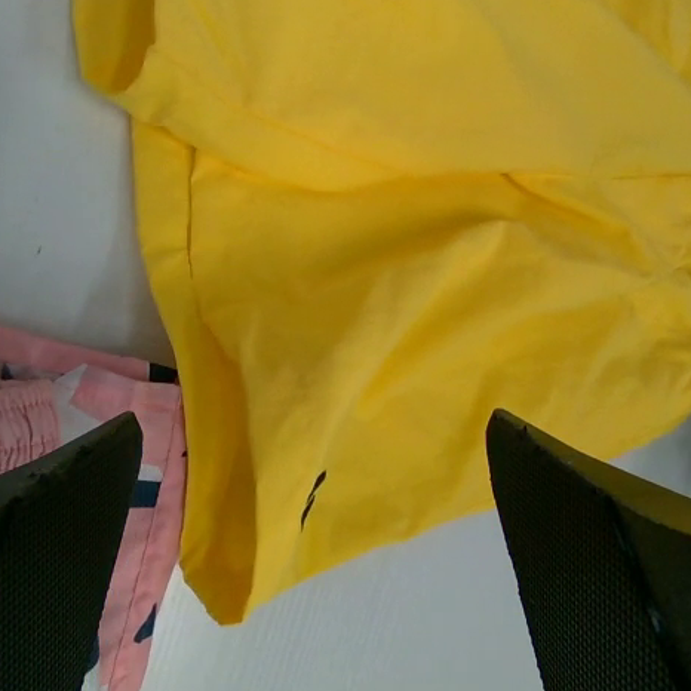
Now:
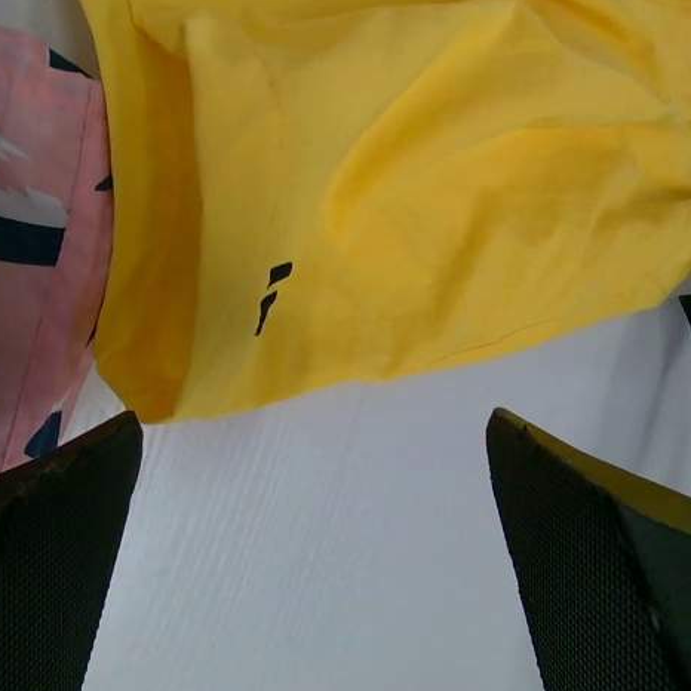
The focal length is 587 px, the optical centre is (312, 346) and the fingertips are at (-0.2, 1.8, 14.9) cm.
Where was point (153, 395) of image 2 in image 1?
[227, 595]
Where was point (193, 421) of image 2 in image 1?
[257, 607]
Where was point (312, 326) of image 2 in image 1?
[344, 509]
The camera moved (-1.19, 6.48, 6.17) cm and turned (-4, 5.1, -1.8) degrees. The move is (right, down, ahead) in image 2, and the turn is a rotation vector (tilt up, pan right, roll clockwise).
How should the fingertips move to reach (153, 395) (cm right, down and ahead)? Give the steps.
In image 1: (227, 595)
Lens distortion: small
With the camera's turn undone = (227, 595) rotated by (4, -5.1, 1.8) degrees = (169, 548)
Disparity in y = 548 - 395 = 153 px
Pixels from centre = 548 - 346 = 202 px
Depth = (focal length * move down - pixels from centre * move ahead) / disparity = (587 * 6.48 - 202 * 6.17) / 153 = (3803.76 - 1246.34) / 153 = 2557.42 / 153 = 16.7 cm
Right of the camera = (x - centre x) * depth / focal length = (153 - 312) * 16.7 / 587 = -4.5 cm
Down from the camera = (y - centre y) * depth / focal length = (395 - 346) * 16.7 / 587 = 1.4 cm
Offset = (right, down, depth) - fingertips = (-4.5, 1.4, 16.7) - (-0.2, 1.8, 14.9) = (-4.3, -0.4, 1.8) cm
Between the fingers? maybe
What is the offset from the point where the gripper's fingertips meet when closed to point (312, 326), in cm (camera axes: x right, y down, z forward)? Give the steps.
In image 1: (344, 509)
Lens distortion: small
With the camera's turn undone = (344, 509) rotated by (4, -5.1, 1.8) degrees = (287, 466)
Disparity in y = 466 - 326 = 140 px
Pixels from centre = 466 - 346 = 120 px
Depth = (focal length * move down - pixels from centre * move ahead) / disparity = (587 * 6.48 - 120 * 6.17) / 140 = (3803.76 - 740.4) / 140 = 3063.36 / 140 = 21.9 cm
Right of the camera = (x - centre x) * depth / focal length = (312 - 312) * 21.9 / 587 = 0.0 cm
Down from the camera = (y - centre y) * depth / focal length = (326 - 346) * 21.9 / 587 = -0.7 cm
Offset = (right, down, depth) - fingertips = (0.0, -0.7, 21.9) - (-0.2, 1.8, 14.9) = (0.2, -2.5, 7.0) cm
Between the fingers? no
